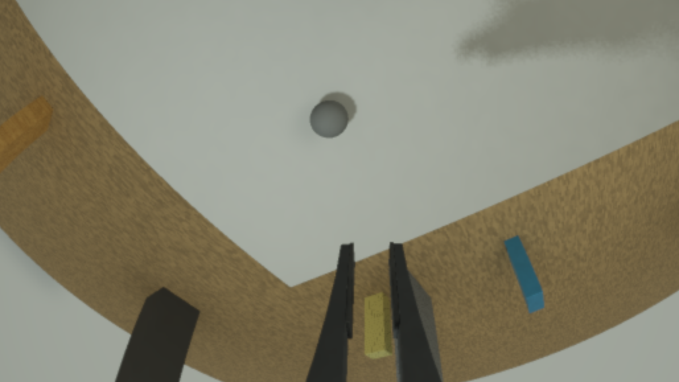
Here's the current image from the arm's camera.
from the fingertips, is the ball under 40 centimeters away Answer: yes
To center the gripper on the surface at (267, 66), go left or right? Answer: left
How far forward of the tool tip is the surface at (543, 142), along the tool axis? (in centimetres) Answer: about 22.3 centimeters
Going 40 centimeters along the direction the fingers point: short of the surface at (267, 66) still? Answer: no
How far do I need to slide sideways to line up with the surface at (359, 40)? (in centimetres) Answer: left: 0.9 centimeters
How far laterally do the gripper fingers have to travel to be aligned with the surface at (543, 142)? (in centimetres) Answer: right: 22.2 centimeters
